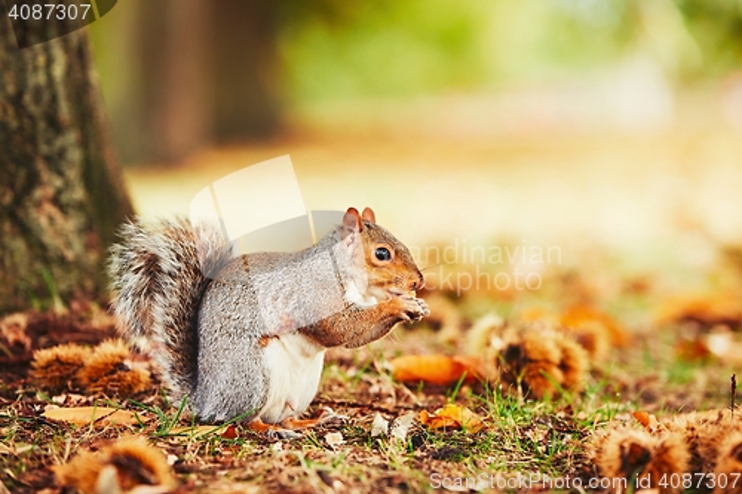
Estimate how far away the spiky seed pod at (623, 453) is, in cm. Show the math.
Opposite edges: (593, 456), (652, 456)
Real size: about 4.7 cm
Size in pixels = 652 - 593 = 59 px
Focal length: about 3880 px
Distance = focal length * real size / size in pixels = 3880 * 4.7 / 59 = 309.1 cm
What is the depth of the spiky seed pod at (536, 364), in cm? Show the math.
Opposite edges: (534, 329), (534, 398)
Real size: about 5.9 cm
Size in pixels = 398 - 329 = 69 px
Distance = focal length * real size / size in pixels = 3880 * 5.9 / 69 = 331.8 cm
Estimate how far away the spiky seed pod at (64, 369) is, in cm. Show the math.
Opposite edges: (33, 354), (91, 354)
Real size: about 4.9 cm
Size in pixels = 91 - 33 = 58 px
Distance = focal length * real size / size in pixels = 3880 * 4.9 / 58 = 327.8 cm
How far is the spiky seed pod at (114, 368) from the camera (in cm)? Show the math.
Opposite edges: (76, 375), (151, 374)
Real size: about 6.3 cm
Size in pixels = sqrt((151 - 76)^2 + (375 - 374)^2) = 75 px
Distance = focal length * real size / size in pixels = 3880 * 6.3 / 75 = 325.9 cm
